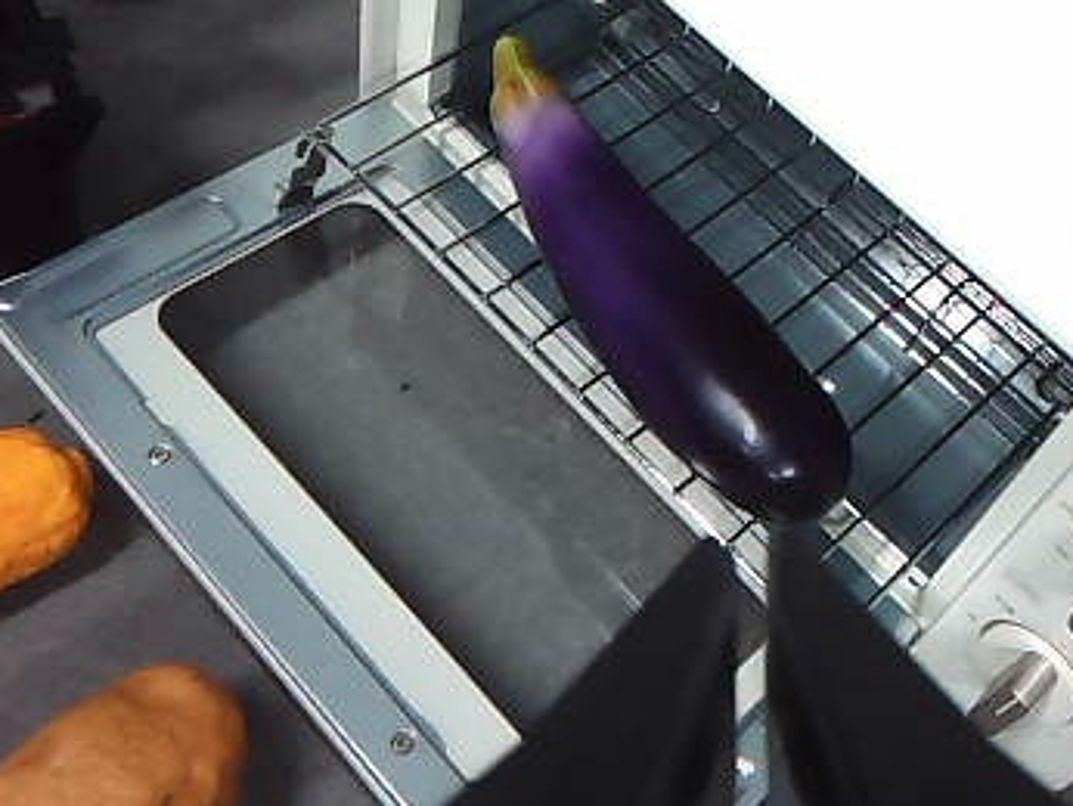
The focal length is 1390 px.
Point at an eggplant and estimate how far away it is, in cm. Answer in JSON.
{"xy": [690, 351], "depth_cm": 40.9}
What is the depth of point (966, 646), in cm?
44.6
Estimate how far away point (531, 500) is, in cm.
51.2
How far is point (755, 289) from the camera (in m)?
0.554
